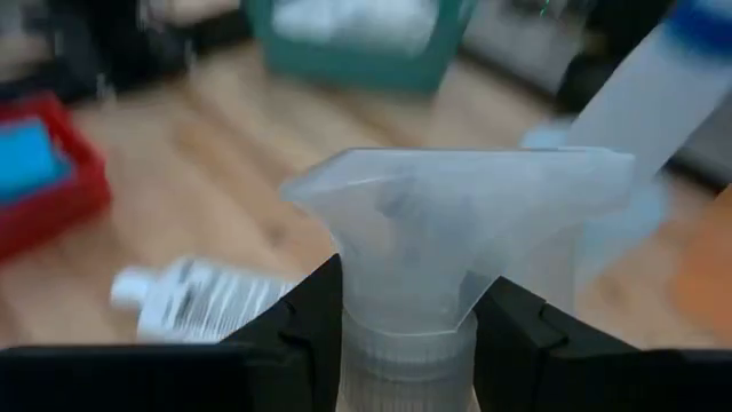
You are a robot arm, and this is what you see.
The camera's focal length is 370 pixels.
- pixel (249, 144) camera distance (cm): 41.2
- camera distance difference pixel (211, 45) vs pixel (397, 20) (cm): 6.9
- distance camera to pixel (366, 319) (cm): 9.0
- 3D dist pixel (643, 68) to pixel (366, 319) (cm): 16.1
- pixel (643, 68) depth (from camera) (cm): 15.7
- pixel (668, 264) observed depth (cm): 36.6
